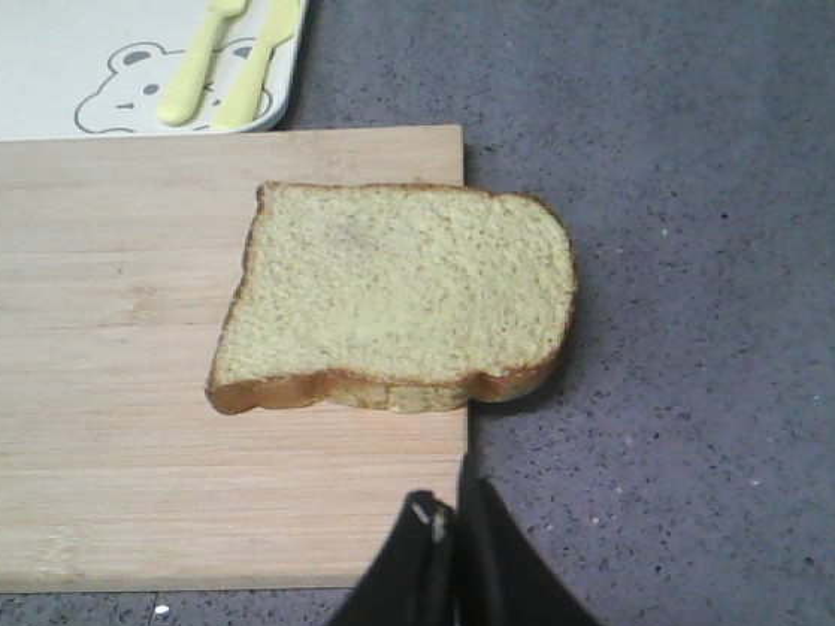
Question: Am I to the right of the cutting board near (109, 481), meaning I should slide left?
(1) No
(2) Yes
Answer: 2

Question: Report the distance the bread lies ahead of the fingertips along the gripper's heading.
(1) 41.1 cm
(2) 8.7 cm
(3) 18.9 cm
Answer: 3

Question: How big is the sideways gap from the hand to the bread, and which way?
(1) left by 2.1 cm
(2) right by 2.1 cm
Answer: 1

Question: Distance from the jaw tips to the cutting board near (109, 481) along the approach axis?
(1) 29.9 cm
(2) 14.2 cm
Answer: 2

